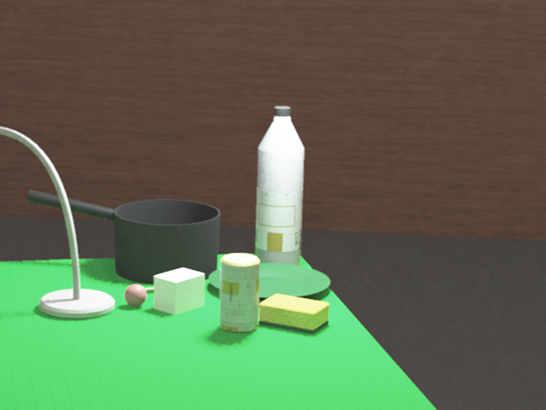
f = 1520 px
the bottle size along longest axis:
0.30 m
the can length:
0.13 m
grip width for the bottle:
0.09 m
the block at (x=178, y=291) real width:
0.09 m
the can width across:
0.06 m
